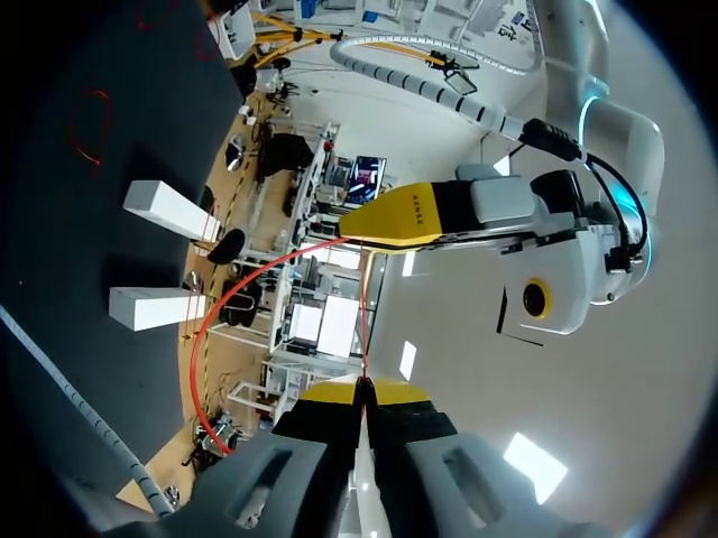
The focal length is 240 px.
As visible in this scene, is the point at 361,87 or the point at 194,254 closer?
the point at 194,254

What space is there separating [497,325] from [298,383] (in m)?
3.934

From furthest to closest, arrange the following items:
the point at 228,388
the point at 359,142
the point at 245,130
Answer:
the point at 359,142 → the point at 228,388 → the point at 245,130

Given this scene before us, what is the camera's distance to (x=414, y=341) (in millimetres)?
3765

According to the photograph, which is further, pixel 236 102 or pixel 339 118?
pixel 339 118

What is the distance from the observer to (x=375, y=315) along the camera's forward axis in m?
6.517

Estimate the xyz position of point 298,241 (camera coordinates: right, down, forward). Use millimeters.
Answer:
(-616, -306, 2142)

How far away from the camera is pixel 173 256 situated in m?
0.496

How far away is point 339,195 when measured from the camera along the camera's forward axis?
205.85 inches

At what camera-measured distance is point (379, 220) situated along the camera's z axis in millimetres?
110

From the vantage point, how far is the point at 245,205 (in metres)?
2.342

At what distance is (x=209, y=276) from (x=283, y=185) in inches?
87.62

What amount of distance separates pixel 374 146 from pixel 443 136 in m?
1.159

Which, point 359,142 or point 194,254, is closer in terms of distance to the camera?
point 194,254

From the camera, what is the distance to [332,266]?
19.268 feet

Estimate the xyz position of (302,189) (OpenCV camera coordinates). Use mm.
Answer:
(-578, -779, 2038)

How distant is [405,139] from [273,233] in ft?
8.462

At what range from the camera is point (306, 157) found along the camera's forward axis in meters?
2.030

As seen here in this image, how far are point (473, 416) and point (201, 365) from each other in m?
2.686

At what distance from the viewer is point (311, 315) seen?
2437mm

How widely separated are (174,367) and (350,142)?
3753 mm

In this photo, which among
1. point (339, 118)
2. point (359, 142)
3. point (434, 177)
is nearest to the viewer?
point (339, 118)

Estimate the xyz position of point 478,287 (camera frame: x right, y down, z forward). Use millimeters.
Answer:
(1199, 140, 2296)
